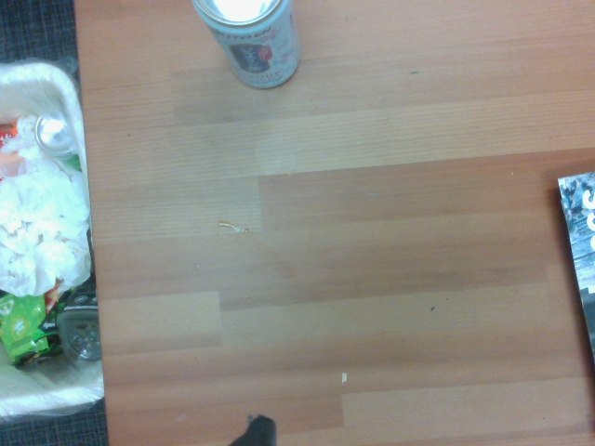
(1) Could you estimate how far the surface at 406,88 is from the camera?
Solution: 44.5 cm from the camera.
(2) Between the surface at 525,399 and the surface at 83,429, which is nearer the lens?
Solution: The surface at 525,399 is in front.
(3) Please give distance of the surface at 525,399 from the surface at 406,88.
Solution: It comes to 25.5 cm.
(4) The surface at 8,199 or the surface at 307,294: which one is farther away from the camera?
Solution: That's the surface at 8,199.
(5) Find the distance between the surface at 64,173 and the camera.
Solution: About 62.7 cm.
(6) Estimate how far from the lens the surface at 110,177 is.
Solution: Looks like 44.7 cm.
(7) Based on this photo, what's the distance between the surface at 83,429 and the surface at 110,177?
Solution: Somewhere around 77.2 cm.
